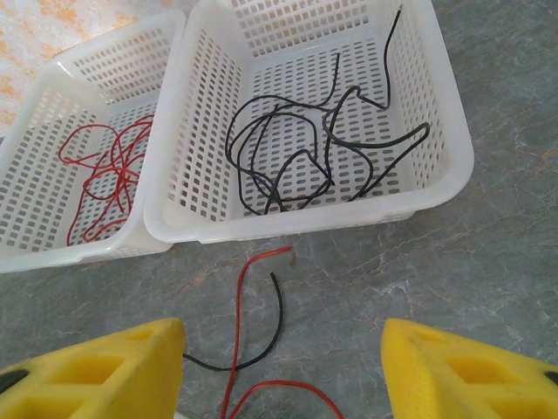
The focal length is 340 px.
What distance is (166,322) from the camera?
3.36 inches

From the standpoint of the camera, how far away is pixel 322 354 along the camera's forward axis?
297 millimetres

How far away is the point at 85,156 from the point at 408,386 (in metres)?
0.58

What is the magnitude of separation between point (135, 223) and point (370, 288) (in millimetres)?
218

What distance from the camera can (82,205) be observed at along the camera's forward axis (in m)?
0.49

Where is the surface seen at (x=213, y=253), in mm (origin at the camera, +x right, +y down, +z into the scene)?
(-78, 53, 384)

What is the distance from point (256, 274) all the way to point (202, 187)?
0.353ft

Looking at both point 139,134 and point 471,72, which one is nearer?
point 471,72

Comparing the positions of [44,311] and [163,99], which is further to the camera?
[44,311]

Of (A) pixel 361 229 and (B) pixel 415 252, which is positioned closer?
(B) pixel 415 252

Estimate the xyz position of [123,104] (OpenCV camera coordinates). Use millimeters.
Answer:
(-267, -171, 568)

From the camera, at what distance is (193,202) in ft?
1.12

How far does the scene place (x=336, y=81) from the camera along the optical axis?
16.78 inches

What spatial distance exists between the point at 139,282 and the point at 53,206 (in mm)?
190

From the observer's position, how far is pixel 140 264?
414 mm

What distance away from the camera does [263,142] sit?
423 mm

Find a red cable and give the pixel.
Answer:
(237, 314)

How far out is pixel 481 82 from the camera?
0.36 metres

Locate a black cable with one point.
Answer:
[281, 314]
